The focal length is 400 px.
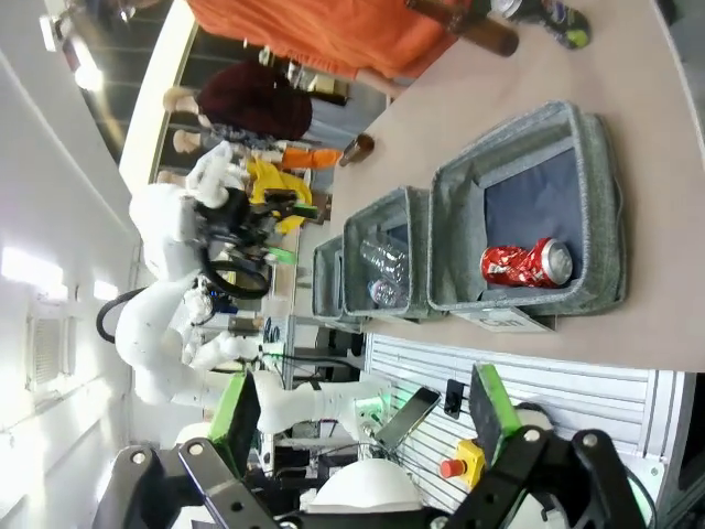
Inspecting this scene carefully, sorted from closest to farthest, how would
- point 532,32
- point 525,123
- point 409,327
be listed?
point 525,123 < point 532,32 < point 409,327

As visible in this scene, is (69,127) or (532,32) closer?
(532,32)

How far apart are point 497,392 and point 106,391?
4881 millimetres

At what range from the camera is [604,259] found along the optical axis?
33.6cm

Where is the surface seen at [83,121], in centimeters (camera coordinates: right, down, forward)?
(-227.0, -125.9, 264.5)

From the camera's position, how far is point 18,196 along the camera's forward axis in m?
1.831

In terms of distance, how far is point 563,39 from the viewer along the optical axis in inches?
15.84

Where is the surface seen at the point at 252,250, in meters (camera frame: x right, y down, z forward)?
(-0.159, -0.033, 0.617)

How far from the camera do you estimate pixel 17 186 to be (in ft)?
5.899

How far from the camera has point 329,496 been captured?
1.262 ft

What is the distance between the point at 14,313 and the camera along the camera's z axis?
1.885 meters

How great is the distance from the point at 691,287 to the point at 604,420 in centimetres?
28.9

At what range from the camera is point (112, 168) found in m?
3.655

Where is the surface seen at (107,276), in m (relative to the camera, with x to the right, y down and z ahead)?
(-2.755, 0.047, 3.895)

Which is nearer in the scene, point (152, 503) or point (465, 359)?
point (152, 503)

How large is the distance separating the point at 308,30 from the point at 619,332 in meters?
0.834

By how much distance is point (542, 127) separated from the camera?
16.21 inches

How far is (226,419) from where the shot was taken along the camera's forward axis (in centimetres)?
10.9

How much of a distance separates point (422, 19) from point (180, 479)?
0.877 m

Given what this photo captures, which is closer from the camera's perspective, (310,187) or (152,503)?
(152,503)

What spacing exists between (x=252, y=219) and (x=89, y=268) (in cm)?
364.4

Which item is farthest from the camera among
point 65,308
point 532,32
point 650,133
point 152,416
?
point 152,416

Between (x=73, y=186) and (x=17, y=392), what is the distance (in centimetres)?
175.0
